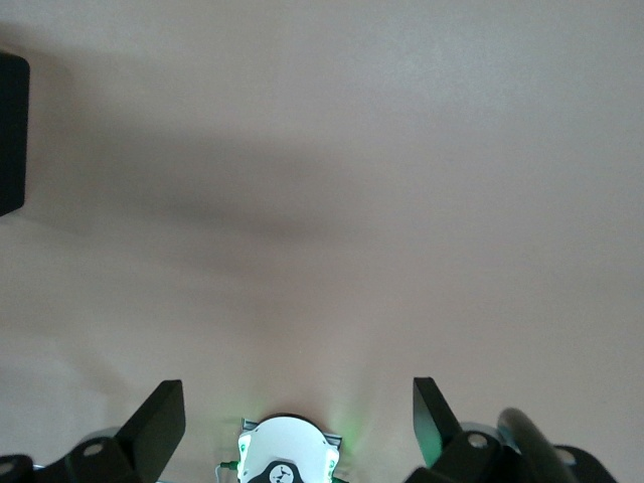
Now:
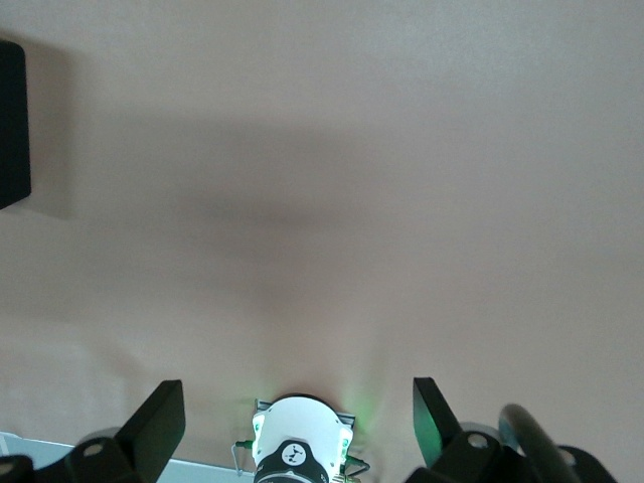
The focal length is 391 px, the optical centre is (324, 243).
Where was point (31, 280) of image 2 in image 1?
[16, 292]
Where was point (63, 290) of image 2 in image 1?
[50, 303]
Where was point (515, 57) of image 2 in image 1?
[506, 96]
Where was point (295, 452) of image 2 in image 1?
[283, 473]
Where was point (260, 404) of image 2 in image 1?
[246, 423]
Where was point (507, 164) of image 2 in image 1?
[496, 195]
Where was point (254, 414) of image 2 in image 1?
[239, 434]
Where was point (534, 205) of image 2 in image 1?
[521, 234]
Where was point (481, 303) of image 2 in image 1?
[468, 326]
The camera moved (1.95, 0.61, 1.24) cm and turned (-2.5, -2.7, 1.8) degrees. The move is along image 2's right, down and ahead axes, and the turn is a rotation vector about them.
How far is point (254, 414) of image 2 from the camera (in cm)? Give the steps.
Same point in image 1: (239, 434)
Lens distortion: small
With the camera's turn undone = (239, 434) rotated by (2.5, 2.7, -1.8) degrees = (265, 414)
Shift in x = 265 - 254 = 11 px
Pixels from centre = 265 - 324 = -59 px
Depth = (focal length * move right - pixels from centre * move ahead) / shift = (391 * 1.95 - (-59) * 1.24) / 11 = (762.45 - (-73.16)) / 11 = 835.61 / 11 = 76.0 cm
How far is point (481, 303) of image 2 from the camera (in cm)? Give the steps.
Same point in image 1: (468, 326)
Lens distortion: small
With the camera's turn undone = (468, 326) rotated by (2.5, 2.7, -1.8) degrees = (490, 305)
Shift in x = 490 - 481 = 9 px, too small to triangulate
Depth by eye ≈ 59.5 cm
